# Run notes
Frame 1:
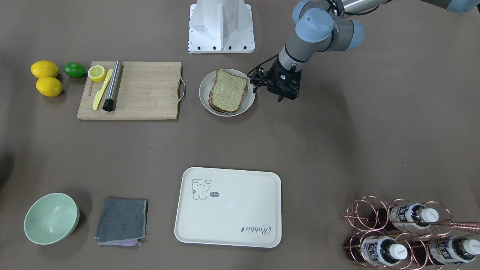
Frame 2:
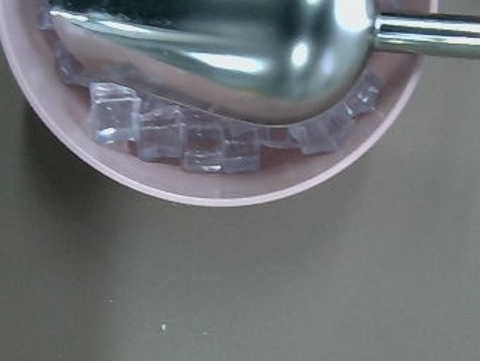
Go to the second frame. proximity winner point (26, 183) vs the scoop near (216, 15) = The scoop near (216, 15).
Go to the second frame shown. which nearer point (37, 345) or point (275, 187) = Point (275, 187).
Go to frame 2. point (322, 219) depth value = 39.3 centimetres.
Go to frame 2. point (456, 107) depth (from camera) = 39.7 centimetres.
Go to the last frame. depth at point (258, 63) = 29.0 centimetres.
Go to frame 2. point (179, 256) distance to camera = 38.8 centimetres.
